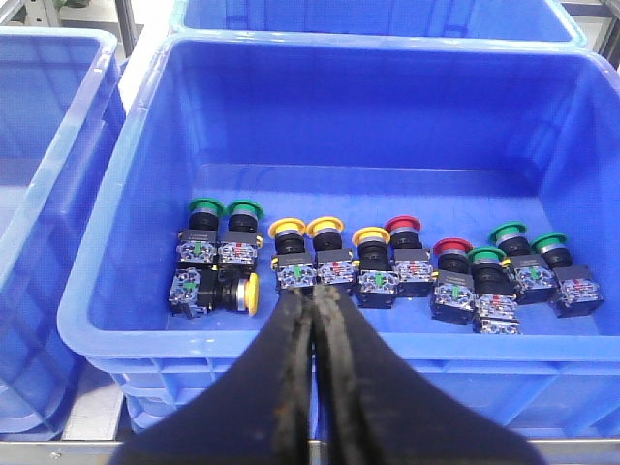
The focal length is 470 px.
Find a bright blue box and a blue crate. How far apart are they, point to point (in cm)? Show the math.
Bright blue box: at (500, 19), depth ≈ 65.6 cm
Blue crate: at (46, 57), depth ≈ 46.0 cm
Offset across the image ≈ 52.6 cm
Depth offset = 65.6 - 46.0 = 19.6 cm
Total distance = √(offset across the image² + depth offset²) = √(52.6² + 19.6²) = 56.1 cm
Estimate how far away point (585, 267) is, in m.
0.453
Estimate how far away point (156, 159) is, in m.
0.392
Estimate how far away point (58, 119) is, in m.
0.512
